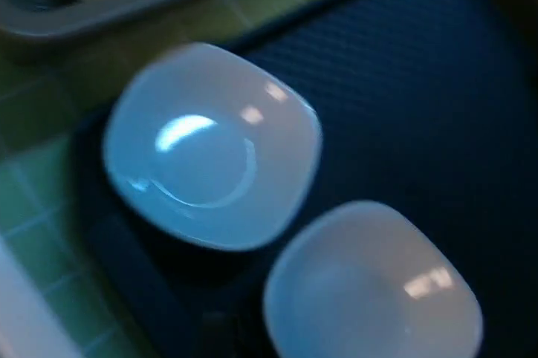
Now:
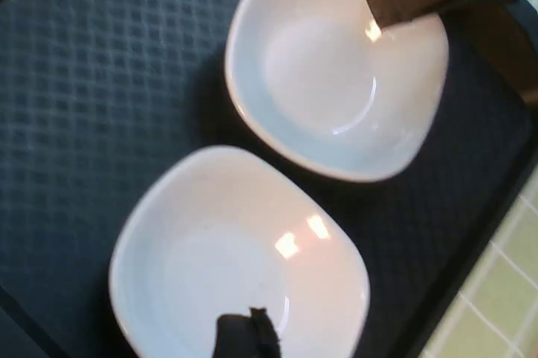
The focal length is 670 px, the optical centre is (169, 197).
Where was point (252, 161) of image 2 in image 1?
[393, 216]
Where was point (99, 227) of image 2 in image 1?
[264, 252]
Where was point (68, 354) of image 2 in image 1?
hidden
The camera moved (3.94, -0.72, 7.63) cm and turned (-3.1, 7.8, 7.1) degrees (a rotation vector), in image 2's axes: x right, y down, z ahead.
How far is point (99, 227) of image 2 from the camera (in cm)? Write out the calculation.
Same point in image 1: (264, 252)
Lens distortion: small
Corrected for the turn = (264, 252) rotated by (3.1, -7.8, -7.1) degrees = (176, 209)
Disparity in x = 176 - 99 = 77 px
Pixels from centre = 176 - 169 = 7 px
Depth = (focal length * move right - pixels from centre * move ahead) / disparity = (670 * 3.94 - 7 * 7.63) / 77 = (2639.8 - 53.41) / 77 = 2586.39 / 77 = 33.6 cm
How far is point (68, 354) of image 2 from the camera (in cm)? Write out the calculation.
Same point in image 1: hidden, so can't triangulate
Depth ~ 31.5 cm
